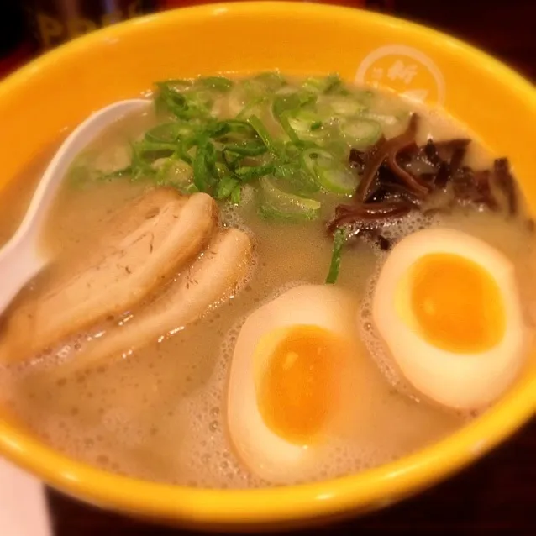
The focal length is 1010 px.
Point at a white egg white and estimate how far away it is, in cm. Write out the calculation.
Position in the image: (257, 357)
Edge pixels: (257, 475), (306, 285)
Size in the image = √((306 - 257)² + (475 - 285)²) = 196 px
True size ≈ 5.2 cm
Distance from the camera = focal length · true size / size in the image = 1010 · 5.2 / 196 = 26.8 cm
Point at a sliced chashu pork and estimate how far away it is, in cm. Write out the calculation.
Position in the image: (176, 301)
Edge pixels: (58, 373), (251, 245)
Size in the image = √((251 - 58)² + (373 - 245)²) = 232 px
True size ≈ 6.5 cm
Distance from the camera = focal length · true size / size in the image = 1010 · 6.5 / 232 = 28.3 cm
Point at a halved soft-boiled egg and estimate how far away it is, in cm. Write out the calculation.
Position in the image: (294, 382)
Edge pixels: (269, 480), (319, 285)
Size in the image = √((319 - 269)² + (480 - 285)²) = 201 px
True size ≈ 5.3 cm
Distance from the camera = focal length · true size / size in the image = 1010 · 5.3 / 201 = 26.6 cm
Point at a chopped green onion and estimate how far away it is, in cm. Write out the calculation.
Position in the image: (286, 203)
Edge pixels: (262, 196), (318, 214)
Size in the image = √((318 - 262)² + (214 - 196)²) = 59 px
True size ≈ 1.9 cm
Distance from the camera = focal length · true size / size in the image = 1010 · 1.9 / 59 = 32.5 cm
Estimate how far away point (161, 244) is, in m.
0.29
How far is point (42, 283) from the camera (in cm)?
29.6
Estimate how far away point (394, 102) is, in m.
0.36
